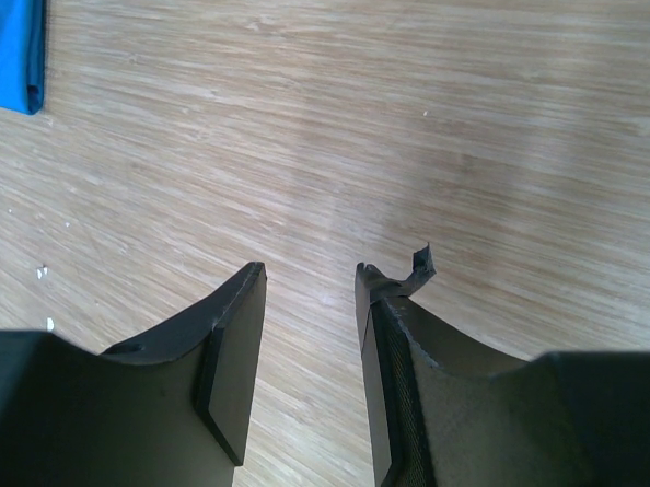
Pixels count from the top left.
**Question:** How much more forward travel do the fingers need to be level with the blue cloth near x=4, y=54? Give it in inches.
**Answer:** About 7.4 in.

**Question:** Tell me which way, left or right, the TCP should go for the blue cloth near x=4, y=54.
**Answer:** Left.

